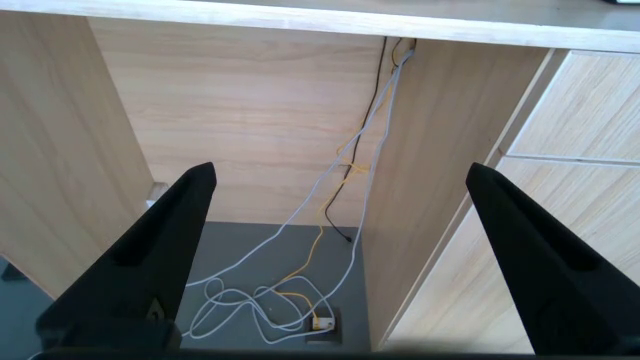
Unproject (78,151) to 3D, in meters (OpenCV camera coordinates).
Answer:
(-0.559, -0.088, 0.770)

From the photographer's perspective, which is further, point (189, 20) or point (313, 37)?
point (313, 37)

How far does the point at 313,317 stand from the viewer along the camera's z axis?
107.5 cm

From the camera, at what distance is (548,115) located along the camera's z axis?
347mm

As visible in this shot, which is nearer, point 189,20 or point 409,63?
point 189,20

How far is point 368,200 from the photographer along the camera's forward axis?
45.65 inches

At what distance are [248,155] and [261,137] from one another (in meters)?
0.09

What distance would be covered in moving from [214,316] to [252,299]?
0.415ft

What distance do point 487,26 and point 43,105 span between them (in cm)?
79.6

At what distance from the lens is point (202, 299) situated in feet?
3.64

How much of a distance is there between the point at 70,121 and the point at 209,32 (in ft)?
1.20

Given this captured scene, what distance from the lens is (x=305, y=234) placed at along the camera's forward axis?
126.9cm

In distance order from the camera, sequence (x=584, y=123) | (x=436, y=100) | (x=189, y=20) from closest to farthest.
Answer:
(x=189, y=20)
(x=584, y=123)
(x=436, y=100)

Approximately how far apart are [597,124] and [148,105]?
97.8cm

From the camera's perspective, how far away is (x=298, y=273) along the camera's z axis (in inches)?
46.06

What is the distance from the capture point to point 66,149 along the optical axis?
2.410ft

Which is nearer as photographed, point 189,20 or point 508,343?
point 189,20

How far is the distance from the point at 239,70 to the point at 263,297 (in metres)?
0.71

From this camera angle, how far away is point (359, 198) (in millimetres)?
1176

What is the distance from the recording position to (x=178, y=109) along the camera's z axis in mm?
942

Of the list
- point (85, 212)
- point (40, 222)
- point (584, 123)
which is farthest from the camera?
point (85, 212)

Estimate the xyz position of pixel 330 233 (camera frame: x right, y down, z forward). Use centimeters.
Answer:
(3.0, 16.6, 127.7)

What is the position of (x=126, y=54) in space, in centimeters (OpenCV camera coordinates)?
(-48.6, -33.5, 83.3)
